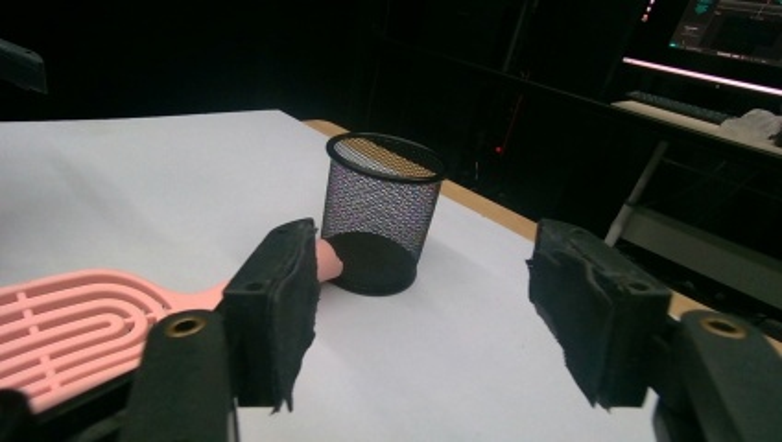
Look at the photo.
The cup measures 78 mm across.
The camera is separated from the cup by 265 mm.
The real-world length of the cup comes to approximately 126 mm.
